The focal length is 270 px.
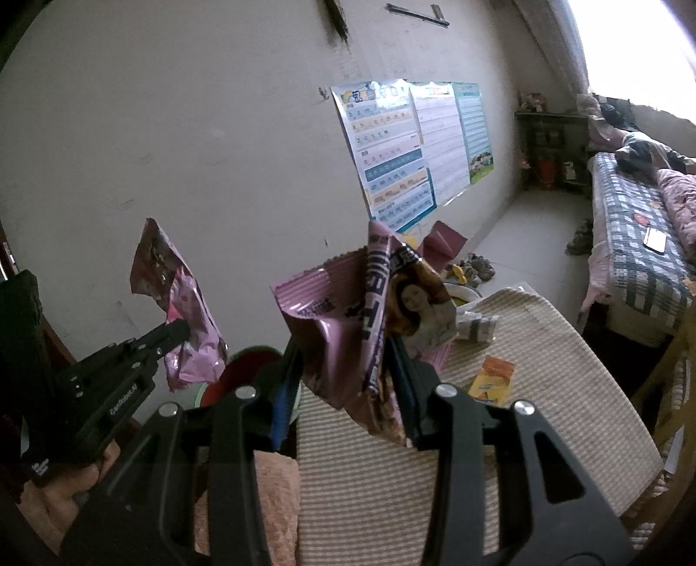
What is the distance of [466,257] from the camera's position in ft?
4.472

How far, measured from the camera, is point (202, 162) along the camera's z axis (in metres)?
0.527

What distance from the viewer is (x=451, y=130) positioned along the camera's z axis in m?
1.096

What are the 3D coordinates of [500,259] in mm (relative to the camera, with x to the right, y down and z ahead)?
(846, -76, 1300)

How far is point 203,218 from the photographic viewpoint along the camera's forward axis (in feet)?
1.858

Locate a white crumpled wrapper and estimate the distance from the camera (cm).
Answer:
(479, 327), 41.2 cm

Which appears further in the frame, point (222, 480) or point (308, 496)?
point (308, 496)

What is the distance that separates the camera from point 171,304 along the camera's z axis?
0.177 metres

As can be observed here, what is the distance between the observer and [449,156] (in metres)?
1.123

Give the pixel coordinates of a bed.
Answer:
(640, 244)

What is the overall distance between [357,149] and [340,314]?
80.2 cm

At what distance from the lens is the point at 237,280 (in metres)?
0.660

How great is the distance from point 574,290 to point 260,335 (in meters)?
1.344

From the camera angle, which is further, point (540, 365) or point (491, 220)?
point (491, 220)

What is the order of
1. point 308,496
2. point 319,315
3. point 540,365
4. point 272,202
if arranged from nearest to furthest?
point 319,315, point 308,496, point 540,365, point 272,202

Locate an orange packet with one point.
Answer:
(494, 379)

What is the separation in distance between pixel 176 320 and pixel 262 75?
2.215 feet

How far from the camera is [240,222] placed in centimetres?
62.9

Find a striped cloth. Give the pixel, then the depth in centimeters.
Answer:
(544, 392), 30.1 centimeters

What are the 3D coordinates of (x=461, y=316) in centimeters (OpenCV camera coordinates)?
(23.2, 8.8, 50.3)

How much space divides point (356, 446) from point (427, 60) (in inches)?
54.90
